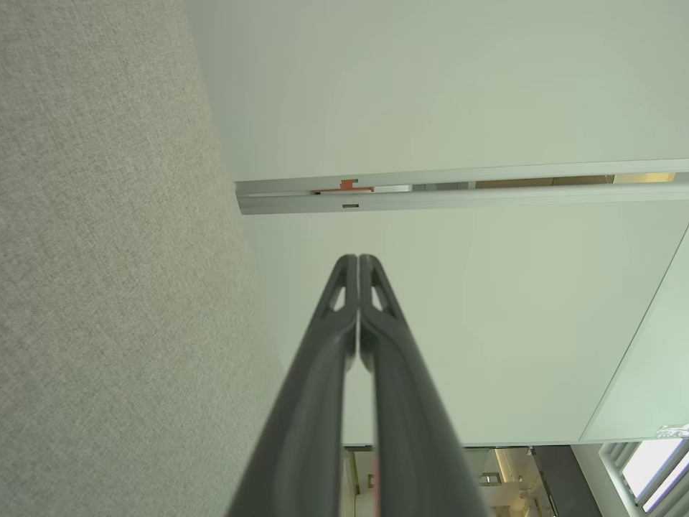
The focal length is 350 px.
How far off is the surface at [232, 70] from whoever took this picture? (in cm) around 62.2cm
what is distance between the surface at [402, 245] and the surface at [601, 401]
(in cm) around 86.4cm
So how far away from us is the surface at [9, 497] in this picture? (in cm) around 15.4cm
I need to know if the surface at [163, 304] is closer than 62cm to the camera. yes
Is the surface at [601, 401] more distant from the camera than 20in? yes
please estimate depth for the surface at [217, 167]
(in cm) around 37.8cm
